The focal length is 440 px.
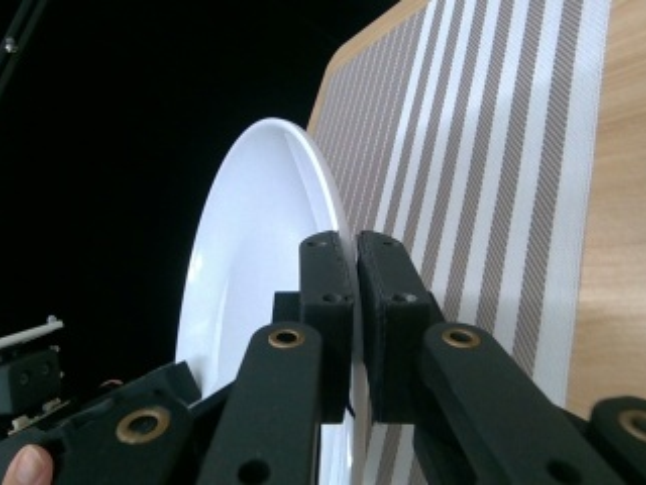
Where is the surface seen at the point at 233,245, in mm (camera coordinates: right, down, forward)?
(-48, 2, 235)

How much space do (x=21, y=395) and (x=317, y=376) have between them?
273 millimetres

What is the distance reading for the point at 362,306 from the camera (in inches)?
3.55

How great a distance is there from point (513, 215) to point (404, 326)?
17.4 centimetres

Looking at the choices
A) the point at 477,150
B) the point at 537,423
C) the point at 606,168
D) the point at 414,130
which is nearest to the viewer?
the point at 537,423

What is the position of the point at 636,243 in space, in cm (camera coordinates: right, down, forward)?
(12.2, 0.0, 17.3)

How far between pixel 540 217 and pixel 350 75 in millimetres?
301

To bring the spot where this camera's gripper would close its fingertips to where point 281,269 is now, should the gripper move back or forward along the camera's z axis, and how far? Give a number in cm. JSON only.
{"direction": "forward", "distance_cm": 9.0}

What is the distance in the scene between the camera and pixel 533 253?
0.208 meters

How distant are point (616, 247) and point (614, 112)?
6.6cm

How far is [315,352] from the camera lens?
0.215 ft

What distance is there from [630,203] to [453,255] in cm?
9.0

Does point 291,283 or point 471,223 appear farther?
point 471,223

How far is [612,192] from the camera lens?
0.187m

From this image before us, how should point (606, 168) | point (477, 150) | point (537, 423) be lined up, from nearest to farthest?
point (537, 423) < point (606, 168) < point (477, 150)

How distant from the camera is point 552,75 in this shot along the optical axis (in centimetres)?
23.6

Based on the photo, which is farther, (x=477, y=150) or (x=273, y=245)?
(x=477, y=150)

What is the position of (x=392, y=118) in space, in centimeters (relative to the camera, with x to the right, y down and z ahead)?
(5.6, -10.0, 35.5)

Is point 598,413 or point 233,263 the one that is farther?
point 233,263

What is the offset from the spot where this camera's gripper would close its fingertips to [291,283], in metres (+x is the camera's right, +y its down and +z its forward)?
(-0.020, 0.012, 0.084)

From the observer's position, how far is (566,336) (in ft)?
0.597

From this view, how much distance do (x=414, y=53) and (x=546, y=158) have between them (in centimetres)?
18.5

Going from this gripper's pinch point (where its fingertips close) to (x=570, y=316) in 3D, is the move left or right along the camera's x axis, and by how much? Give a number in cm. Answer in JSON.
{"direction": "right", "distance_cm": 9.6}

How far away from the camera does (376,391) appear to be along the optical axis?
7.9 cm

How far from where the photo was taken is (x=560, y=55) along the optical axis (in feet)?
0.776

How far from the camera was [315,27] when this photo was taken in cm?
112.6

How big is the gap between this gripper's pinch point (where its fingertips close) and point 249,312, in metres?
0.115
